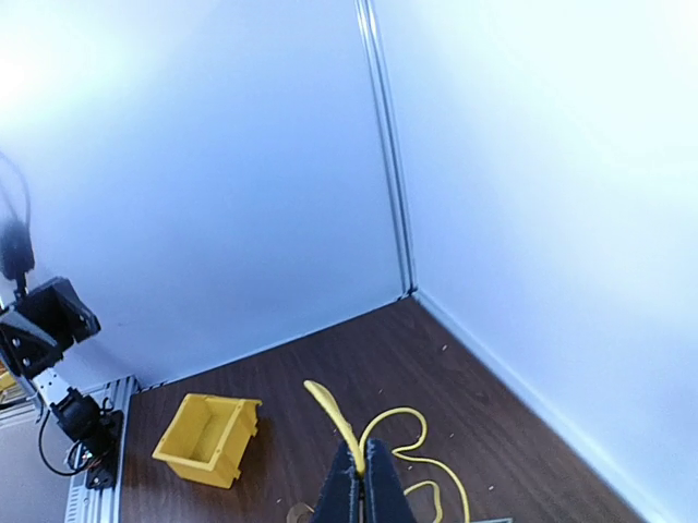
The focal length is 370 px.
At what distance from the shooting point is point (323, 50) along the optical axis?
639 mm

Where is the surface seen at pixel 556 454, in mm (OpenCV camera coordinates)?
(297, 288, 435)

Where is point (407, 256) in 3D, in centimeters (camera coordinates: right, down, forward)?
(12.6, -0.6, 87.7)

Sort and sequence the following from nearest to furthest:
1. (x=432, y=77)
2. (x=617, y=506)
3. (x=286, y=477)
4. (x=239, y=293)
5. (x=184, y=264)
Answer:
(x=617, y=506)
(x=286, y=477)
(x=432, y=77)
(x=184, y=264)
(x=239, y=293)

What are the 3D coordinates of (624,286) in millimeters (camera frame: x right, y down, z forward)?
(301, 30, 337)

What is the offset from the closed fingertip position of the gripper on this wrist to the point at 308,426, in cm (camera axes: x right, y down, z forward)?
(-8.0, 22.9, 49.0)

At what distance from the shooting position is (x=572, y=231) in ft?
1.301

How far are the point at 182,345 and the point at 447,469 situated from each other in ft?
2.035

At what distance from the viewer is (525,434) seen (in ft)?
1.587

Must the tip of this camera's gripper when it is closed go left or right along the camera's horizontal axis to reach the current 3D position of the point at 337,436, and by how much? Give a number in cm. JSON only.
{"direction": "left", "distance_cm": 2.9}

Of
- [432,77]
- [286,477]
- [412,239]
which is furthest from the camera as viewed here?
[412,239]

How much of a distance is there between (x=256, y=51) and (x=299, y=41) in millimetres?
84

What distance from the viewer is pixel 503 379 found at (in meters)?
0.593

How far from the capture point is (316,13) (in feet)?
1.976

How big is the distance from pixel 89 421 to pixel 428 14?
0.899 meters

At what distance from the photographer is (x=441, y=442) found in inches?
20.04

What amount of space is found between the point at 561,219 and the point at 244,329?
68.2cm

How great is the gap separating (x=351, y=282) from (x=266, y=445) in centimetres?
42.9

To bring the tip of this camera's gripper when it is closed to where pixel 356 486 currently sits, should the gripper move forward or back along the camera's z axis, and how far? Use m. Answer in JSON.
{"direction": "back", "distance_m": 0.023}

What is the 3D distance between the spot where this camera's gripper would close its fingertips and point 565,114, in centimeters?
40.7

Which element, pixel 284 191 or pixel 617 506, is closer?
pixel 617 506

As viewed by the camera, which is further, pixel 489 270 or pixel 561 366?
pixel 489 270

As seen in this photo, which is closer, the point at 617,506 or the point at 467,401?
the point at 617,506

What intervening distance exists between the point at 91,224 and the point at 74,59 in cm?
32.4

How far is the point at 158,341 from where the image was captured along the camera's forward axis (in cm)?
74.6

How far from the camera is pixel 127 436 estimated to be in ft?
1.924

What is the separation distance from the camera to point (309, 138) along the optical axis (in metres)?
0.704
